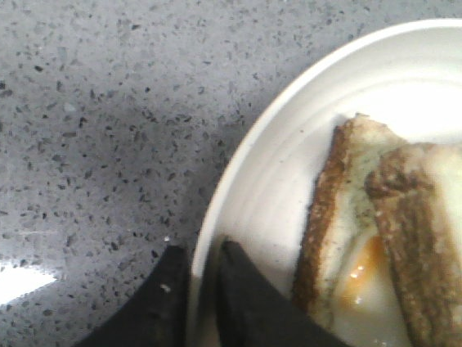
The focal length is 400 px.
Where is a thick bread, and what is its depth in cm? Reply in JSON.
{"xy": [414, 188], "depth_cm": 10.6}
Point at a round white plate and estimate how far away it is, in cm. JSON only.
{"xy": [397, 75], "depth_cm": 14.6}
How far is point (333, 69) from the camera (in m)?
0.129
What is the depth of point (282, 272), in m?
0.138
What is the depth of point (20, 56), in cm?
12.5
